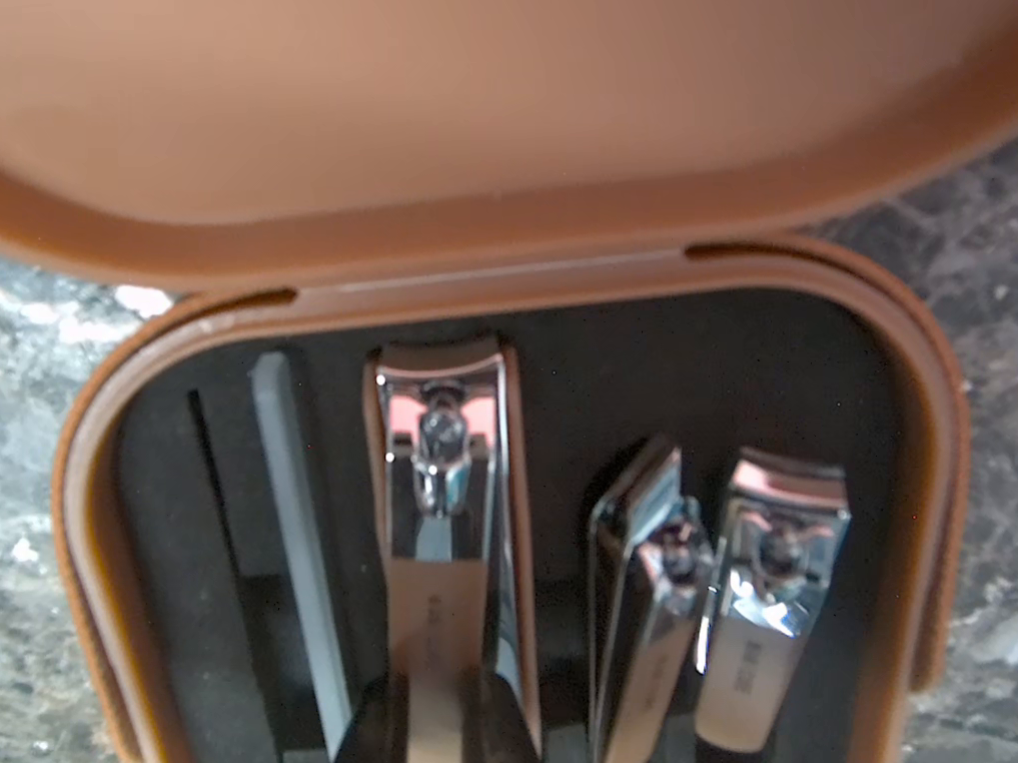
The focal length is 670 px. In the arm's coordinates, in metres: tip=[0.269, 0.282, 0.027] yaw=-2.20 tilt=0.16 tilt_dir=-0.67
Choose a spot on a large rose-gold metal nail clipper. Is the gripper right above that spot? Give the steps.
Large rose-gold metal nail clipper: pixel (450, 544)
Spot straight below the gripper: (434, 711)
Error right in the image: about 0.002 m
Error up in the image: about 0.028 m
Image right, in the arm's axes = (cos(yaw), sin(yaw)) = (cos(-2.20), sin(-2.20)) = (-0.589, -0.808)
Image up, in the arm's axes = (-sin(yaw), cos(yaw)) = (0.808, -0.589)
Move = error right * image right + error up * image up = 0.002 * (-0.589, -0.808) + 0.028 * (0.808, -0.589) = (0.021, -0.018) m
Target = tip + move = (0.269, 0.282) + (0.021, -0.018) = (0.290, 0.264) m
Distance to move = sqrt(0.021^2 + (-0.018)^2) = 0.028 m
Lined up (within 0.02 m)? 0.028 >= 0.02, so no
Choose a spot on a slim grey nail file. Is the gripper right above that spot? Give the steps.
Slim grey nail file: pixel (298, 544)
Spot straight below the gripper: (434, 711)
Error right in the image: about -0.018 m
Error up in the image: about 0.026 m
Image right, in the arm's axes = (cos(yaw), sin(yaw)) = (cos(-2.20), sin(-2.20)) = (-0.589, -0.808)
Image up, in the arm's axes = (-sin(yaw), cos(yaw)) = (0.808, -0.589)
Move = error right * image right + error up * image up = -0.018 * (-0.589, -0.808) + 0.026 * (0.808, -0.589) = (0.032, -0.001) m
Target = tip + move = (0.269, 0.282) + (0.032, -0.001) = (0.301, 0.281) m
Distance to move = sqrt(0.032^2 + (-0.001)^2) = 0.032 m
Lined up (within 0.02 m)? 0.032 >= 0.02, so no
